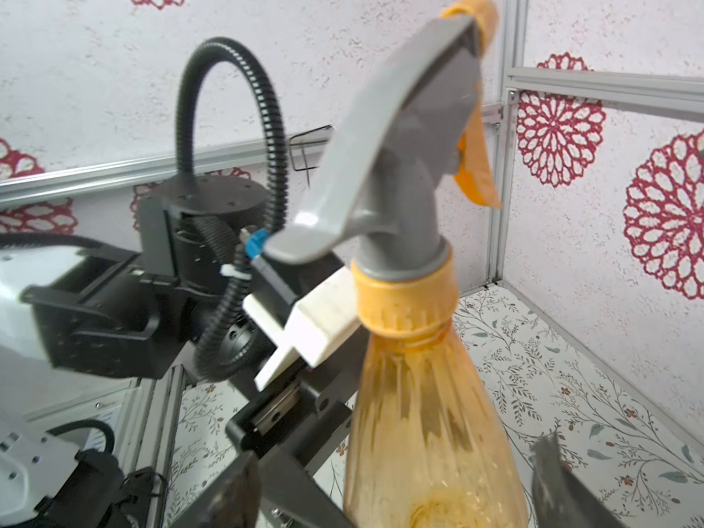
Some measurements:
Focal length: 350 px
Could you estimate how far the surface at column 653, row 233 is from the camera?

46.5 centimeters

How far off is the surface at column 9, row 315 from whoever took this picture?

24.5 centimeters

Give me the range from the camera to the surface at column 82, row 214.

60.6 centimeters

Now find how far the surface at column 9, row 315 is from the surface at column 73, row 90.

42.1 centimeters

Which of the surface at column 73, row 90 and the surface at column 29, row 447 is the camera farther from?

The surface at column 73, row 90

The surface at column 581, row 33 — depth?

50.9 centimeters

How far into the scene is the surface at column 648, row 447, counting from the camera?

44.5 centimeters

